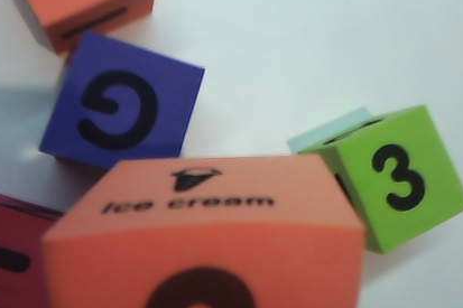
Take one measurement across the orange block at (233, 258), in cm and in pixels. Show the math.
True size ~ 4.8 cm
Edges: (45, 258), (361, 258)
Size in pixels = 361 - 45 = 316 px
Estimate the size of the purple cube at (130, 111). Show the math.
True size ~ 4.9 cm
Edges: (62, 89), (185, 130)
Size in pixels = sqrt((185 - 62)**2 + (130 - 89)**2) = 130 px
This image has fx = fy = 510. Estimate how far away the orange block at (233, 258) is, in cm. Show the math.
Depth = focal length * true size / size in pixels = 510 * 4.8 / 316 = 7.7 cm
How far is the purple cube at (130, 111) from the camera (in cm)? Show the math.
Depth = focal length * true size / size in pixels = 510 * 4.9 / 130 = 19.2 cm
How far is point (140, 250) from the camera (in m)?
0.075
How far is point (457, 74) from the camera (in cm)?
29.9
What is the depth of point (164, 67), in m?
0.205
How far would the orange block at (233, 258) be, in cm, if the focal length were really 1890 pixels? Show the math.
Depth = focal length * true size / size in pixels = 1890 * 4.8 / 316 = 28.7 cm
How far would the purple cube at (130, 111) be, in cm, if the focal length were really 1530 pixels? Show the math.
Depth = focal length * true size / size in pixels = 1530 * 4.9 / 130 = 57.7 cm
